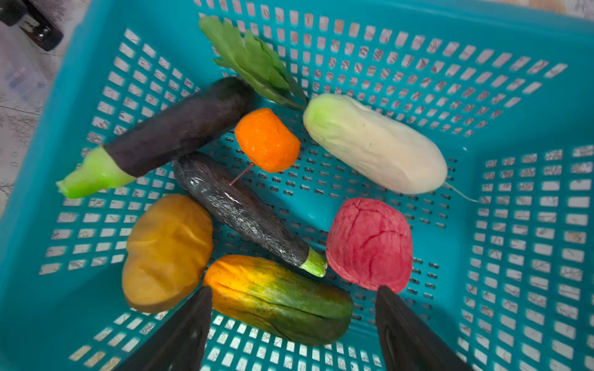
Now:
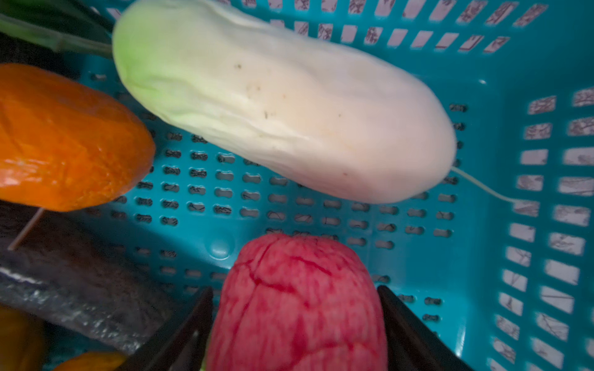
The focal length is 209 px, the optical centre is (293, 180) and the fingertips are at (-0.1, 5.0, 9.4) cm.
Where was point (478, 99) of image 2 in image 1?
[462, 157]
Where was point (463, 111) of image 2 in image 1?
[455, 162]
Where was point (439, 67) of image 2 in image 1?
[442, 138]
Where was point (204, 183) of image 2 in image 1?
[310, 176]
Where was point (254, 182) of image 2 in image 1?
[338, 180]
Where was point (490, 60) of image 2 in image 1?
[467, 139]
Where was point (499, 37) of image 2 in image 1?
[469, 130]
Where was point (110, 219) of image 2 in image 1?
[255, 186]
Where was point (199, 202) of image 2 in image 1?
[306, 186]
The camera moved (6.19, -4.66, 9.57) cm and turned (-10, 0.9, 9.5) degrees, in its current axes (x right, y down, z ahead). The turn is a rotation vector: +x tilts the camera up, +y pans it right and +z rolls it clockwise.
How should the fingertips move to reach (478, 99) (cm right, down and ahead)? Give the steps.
Match in image 1: (462, 157)
Lens distortion: small
Without the rotation = (462, 157) rotated by (10, -0.9, -9.5) degrees = (455, 91)
Shift in x = 455 - 478 = -23 px
Pixels from centre = 455 - 293 = 162 px
Depth = (focal length · move right - pixels from centre · move ahead) / shift = (209 · 6.19 - 162 · 9.57) / (-23) = (1293.71 - 1550.34) / (-23) = -256.63 / (-23) = 11.2 cm
Right of the camera ≈ 9.9 cm
Down from the camera ≈ -4.1 cm
From the fingertips = (right, down, depth) - fingertips = (9.9, -4.1, 11.2) - (-0.1, 5.0, 9.4) = (10.0, -9.1, 1.8) cm
If I closed now, would that point be between the fingertips? no
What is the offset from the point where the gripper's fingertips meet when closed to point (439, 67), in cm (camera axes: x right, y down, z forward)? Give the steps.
Match in image 1: (442, 138)
Lens distortion: small
Without the rotation = (442, 138) rotated by (10, -0.9, -9.5) degrees = (434, 73)
Shift in y = 73 - 67 = 6 px, too small to triangulate
Depth ≈ 10.5 cm
Right of the camera ≈ 7.3 cm
Down from the camera ≈ -5.3 cm
From the fingertips = (right, down, depth) - fingertips = (7.3, -5.3, 10.5) - (-0.1, 5.0, 9.4) = (7.4, -10.3, 1.1) cm
If I closed now, would that point be between the fingertips? no
